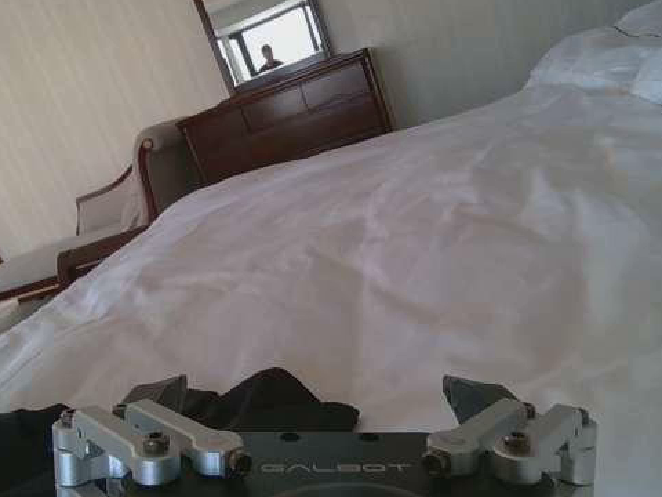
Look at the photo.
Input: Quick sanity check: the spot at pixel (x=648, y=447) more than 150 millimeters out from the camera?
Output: yes
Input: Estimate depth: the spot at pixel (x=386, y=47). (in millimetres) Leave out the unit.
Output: 3260
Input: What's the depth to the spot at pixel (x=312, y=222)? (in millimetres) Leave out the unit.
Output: 807
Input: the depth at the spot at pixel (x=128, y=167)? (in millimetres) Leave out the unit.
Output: 3681
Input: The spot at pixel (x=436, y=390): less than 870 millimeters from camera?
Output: yes
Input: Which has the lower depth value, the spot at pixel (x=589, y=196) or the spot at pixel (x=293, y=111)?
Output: spot at pixel (x=589, y=196)
